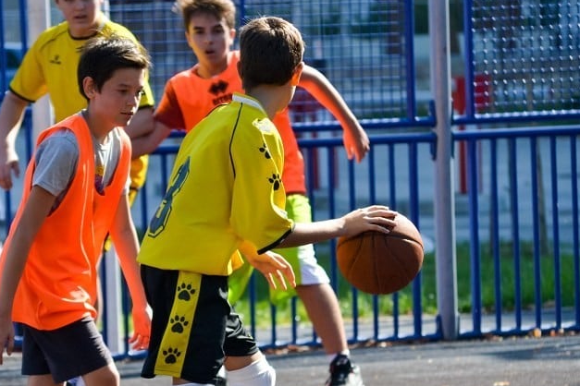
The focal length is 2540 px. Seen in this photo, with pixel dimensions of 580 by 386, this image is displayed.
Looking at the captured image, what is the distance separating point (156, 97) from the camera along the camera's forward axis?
15752 mm

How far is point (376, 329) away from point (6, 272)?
7990mm

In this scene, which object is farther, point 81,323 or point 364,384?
point 364,384

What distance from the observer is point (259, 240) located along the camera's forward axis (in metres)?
7.60

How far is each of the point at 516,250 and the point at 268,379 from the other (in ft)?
24.9

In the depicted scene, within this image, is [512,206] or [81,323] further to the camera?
[512,206]

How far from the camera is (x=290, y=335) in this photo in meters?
16.9

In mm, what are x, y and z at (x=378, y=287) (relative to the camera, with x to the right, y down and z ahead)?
(304, 324, 8696)

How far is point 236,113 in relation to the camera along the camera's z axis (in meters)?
7.73

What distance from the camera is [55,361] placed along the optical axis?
8234 millimetres

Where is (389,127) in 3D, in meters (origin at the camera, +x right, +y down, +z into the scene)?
(0.60, -0.39, 15.24)

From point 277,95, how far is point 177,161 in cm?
38

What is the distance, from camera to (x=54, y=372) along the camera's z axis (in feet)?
27.1

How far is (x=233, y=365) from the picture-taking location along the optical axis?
8.23 meters

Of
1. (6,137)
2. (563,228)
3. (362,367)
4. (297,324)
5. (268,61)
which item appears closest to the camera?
(268,61)

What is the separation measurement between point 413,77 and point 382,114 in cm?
43

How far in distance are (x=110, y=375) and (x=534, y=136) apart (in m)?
7.49

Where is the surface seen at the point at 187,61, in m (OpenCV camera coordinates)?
(-0.60, -0.77, 14.95)

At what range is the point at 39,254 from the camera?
8.24m

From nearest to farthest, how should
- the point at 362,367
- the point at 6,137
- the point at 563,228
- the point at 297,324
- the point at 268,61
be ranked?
the point at 268,61, the point at 6,137, the point at 362,367, the point at 297,324, the point at 563,228

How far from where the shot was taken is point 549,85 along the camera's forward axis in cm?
1556

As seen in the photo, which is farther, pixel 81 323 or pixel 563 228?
pixel 563 228

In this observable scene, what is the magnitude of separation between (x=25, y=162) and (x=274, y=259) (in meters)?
8.52
